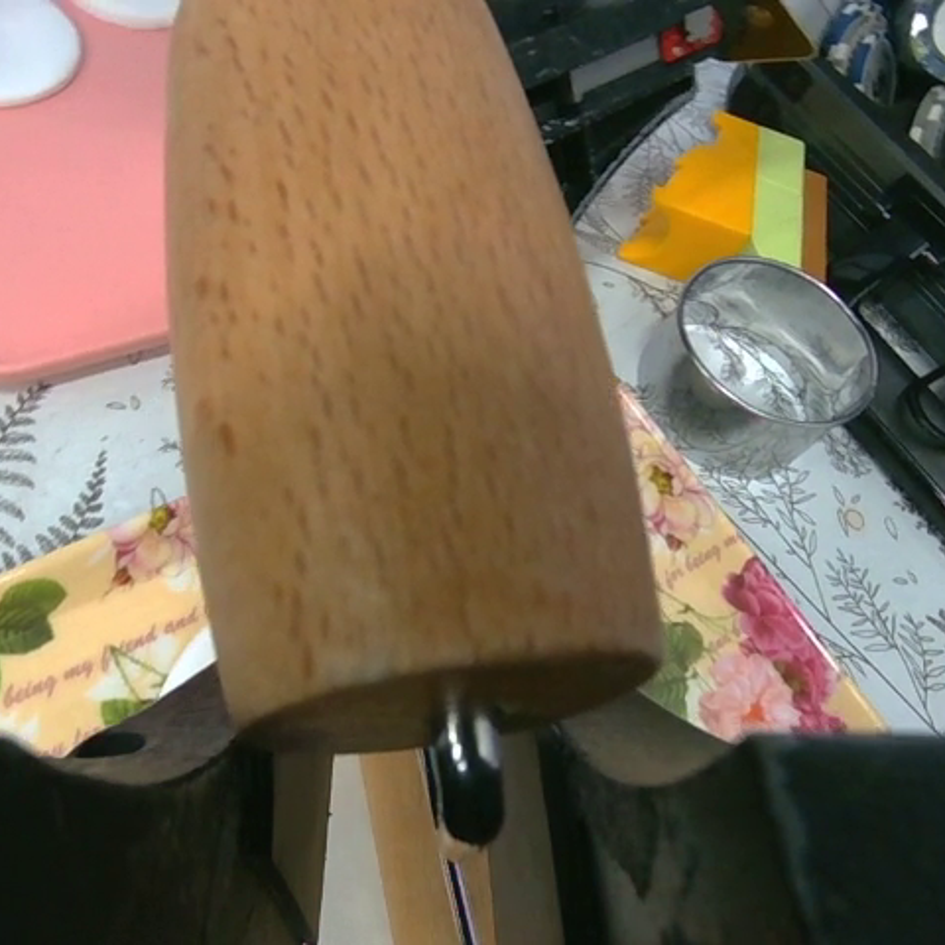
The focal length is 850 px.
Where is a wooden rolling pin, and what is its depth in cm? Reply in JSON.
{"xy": [396, 355], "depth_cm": 7.1}
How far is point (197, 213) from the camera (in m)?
0.079
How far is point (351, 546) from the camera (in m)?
0.067
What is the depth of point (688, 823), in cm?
4.3
